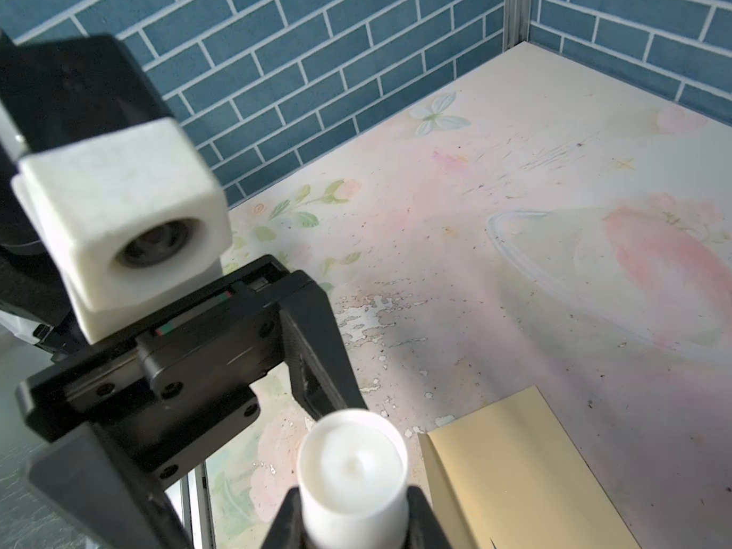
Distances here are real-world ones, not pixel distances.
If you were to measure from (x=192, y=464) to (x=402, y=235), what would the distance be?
1.273ft

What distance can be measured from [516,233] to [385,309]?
181 mm

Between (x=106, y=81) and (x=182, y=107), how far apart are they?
594mm

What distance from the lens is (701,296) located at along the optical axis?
0.35 meters

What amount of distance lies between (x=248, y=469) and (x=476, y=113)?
582 millimetres

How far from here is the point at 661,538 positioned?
258 mm

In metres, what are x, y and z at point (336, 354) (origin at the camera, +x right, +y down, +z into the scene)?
(-0.011, 0.029, 0.136)

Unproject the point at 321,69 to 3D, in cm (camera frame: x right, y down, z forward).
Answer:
(-7.5, -32.2, 63.1)

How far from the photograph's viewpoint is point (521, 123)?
0.56m

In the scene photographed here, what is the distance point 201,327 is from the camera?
0.13 metres

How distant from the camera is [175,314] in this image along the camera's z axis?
0.13 m

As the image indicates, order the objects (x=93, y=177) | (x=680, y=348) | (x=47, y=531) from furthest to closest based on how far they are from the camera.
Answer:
(x=47, y=531)
(x=680, y=348)
(x=93, y=177)

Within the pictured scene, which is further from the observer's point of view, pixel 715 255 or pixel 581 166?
pixel 581 166

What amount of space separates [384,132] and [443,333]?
0.39 metres

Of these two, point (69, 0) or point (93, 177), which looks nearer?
point (93, 177)

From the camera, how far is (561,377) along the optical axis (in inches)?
13.36

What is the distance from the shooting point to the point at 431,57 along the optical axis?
2.302ft

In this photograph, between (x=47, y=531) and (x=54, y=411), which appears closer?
(x=54, y=411)

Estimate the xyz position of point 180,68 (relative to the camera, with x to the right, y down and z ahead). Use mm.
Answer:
(-276, -284, 543)

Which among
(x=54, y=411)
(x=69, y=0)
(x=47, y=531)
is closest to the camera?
(x=54, y=411)

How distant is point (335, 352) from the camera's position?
13.7 centimetres

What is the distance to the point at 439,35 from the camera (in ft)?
2.24

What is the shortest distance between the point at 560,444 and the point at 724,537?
108 mm
